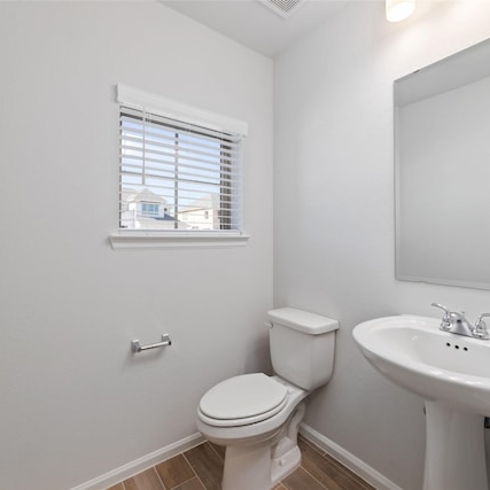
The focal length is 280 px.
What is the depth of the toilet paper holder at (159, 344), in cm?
145.1
